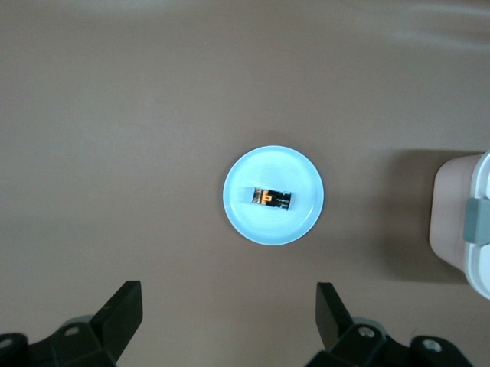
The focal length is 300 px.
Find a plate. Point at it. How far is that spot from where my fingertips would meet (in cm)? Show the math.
Where the fingertips would meet: pixel (228, 298), depth ≈ 16.4 cm
Plate: pixel (272, 167), depth ≈ 56.1 cm
Ahead = object depth - fingertip depth = 56.1 - 16.4 = 39.7 cm
Right of the fingertips ≈ 5.8 cm
Down from the fingertips ≈ -9.8 cm
Total distance = √(ahead² + right² + down²) = √(39.7² + 5.8² + (-9.8)²) = 41.3 cm
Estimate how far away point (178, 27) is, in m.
0.549
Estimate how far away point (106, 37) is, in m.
0.550
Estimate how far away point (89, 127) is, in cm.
56.1
